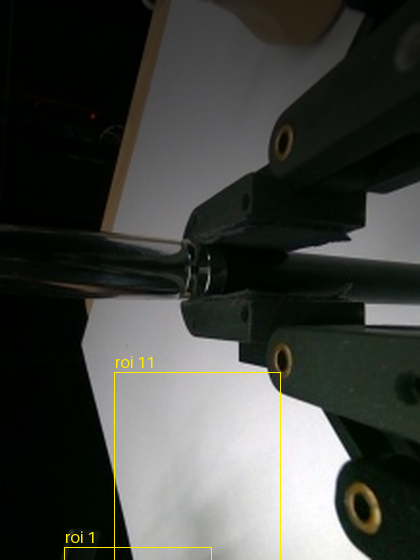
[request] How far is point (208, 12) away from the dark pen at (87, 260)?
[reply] 32.4 cm.
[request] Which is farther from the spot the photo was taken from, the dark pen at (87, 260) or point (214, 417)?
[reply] Point (214, 417).
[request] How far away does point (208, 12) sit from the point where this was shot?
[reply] 33.4 cm.
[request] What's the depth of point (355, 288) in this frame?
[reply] 10.3 cm.
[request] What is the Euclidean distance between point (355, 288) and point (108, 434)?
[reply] 50.6 cm.
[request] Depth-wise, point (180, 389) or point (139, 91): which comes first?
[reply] Point (180, 389).
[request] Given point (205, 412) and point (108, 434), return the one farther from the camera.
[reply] Point (108, 434).
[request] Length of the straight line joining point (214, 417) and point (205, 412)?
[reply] 1.4 cm.
